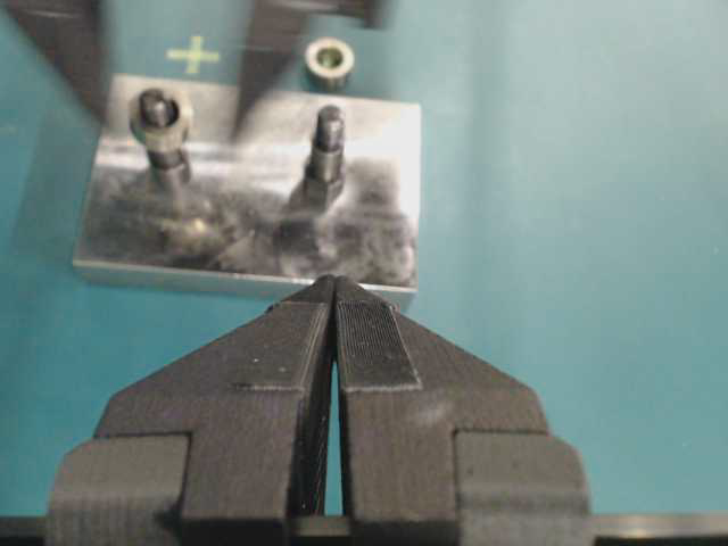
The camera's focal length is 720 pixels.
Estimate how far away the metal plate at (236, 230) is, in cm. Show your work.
Physical size ~ 15.0 cm
Edge pixels: (91, 176), (419, 206)
Size in pixels = sqrt((419 - 91)**2 + (206 - 176)**2) = 329 px
Distance = focal length * physical size / size in pixels = 720 * 15.0 / 329 = 32.8 cm
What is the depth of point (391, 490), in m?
0.074
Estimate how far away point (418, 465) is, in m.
0.076
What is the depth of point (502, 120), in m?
0.388
